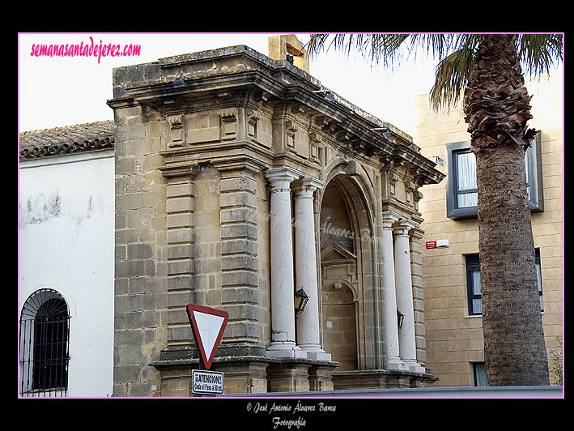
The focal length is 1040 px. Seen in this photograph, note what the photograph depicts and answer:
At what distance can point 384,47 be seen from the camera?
50.8 feet

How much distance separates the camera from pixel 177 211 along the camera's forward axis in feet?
61.2

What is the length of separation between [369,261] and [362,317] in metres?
1.26

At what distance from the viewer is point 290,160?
1933 centimetres

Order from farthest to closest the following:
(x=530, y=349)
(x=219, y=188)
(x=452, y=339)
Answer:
(x=452, y=339), (x=219, y=188), (x=530, y=349)

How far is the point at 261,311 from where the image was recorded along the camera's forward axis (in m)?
18.3

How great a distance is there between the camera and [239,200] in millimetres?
18222

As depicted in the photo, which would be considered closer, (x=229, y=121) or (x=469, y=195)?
(x=229, y=121)

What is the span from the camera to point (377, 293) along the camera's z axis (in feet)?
75.1

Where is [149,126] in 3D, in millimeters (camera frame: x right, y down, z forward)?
(-2552, -1644, 19323)

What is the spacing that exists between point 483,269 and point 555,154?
14.2 m

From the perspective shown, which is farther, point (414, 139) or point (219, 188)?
point (414, 139)

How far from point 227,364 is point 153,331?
1.79 meters

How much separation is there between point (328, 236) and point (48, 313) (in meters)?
6.57

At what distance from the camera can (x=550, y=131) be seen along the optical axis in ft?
90.5

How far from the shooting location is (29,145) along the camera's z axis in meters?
21.5

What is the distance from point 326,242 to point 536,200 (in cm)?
684

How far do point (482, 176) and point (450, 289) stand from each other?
14533mm

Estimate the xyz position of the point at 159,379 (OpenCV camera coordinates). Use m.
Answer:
(-2.26, 2.89, 18.40)

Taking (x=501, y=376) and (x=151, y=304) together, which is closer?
(x=501, y=376)

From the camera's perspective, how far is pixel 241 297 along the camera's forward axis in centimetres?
1785

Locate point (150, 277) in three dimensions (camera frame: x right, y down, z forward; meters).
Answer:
(-2.45, 1.12, 18.78)

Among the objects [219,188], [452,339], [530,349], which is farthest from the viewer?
[452,339]
